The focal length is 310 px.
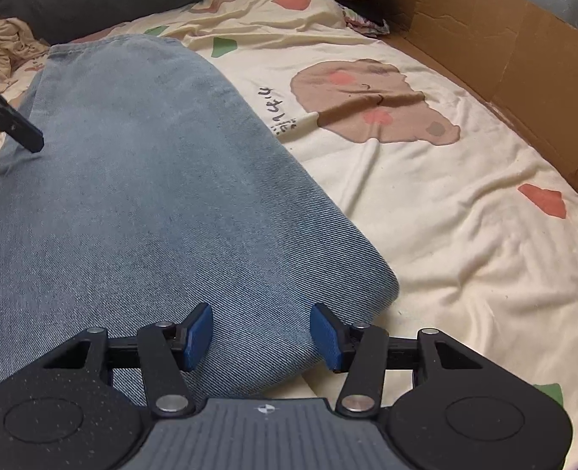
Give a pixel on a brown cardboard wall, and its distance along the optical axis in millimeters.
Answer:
(505,45), 380 millimeters

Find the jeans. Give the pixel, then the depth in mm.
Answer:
(135, 186), 214 mm

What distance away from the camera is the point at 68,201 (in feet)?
0.650

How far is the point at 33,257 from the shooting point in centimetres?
16.4

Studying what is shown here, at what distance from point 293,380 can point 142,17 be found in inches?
32.68

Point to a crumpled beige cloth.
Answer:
[0,47]

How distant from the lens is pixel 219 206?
0.210 m

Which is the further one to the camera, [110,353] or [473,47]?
[473,47]

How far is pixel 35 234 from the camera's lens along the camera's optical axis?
0.175 meters

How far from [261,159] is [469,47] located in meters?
0.531

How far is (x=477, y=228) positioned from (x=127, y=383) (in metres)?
0.272

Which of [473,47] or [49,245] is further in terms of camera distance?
[473,47]

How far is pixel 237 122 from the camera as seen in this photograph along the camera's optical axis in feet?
0.861

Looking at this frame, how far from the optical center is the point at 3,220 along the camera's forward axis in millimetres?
174

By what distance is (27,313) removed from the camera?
140 millimetres

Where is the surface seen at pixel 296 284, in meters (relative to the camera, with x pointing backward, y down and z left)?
(-0.177, 0.027, -0.004)

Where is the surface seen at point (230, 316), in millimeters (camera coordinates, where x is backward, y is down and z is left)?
(-162, 43, 31)

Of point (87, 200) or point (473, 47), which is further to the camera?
point (473, 47)

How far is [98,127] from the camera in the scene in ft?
0.848

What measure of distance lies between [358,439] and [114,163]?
25.5 centimetres
